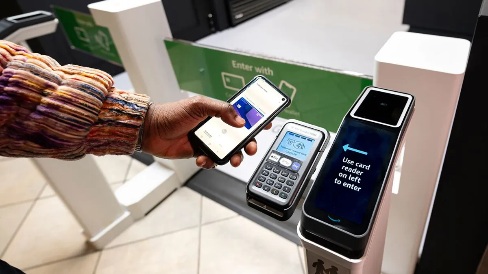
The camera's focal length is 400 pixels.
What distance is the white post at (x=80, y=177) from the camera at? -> around 133.1 cm
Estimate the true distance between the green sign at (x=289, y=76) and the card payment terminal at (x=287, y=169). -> around 42.8 cm
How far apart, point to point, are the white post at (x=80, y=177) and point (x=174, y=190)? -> around 44.4 cm
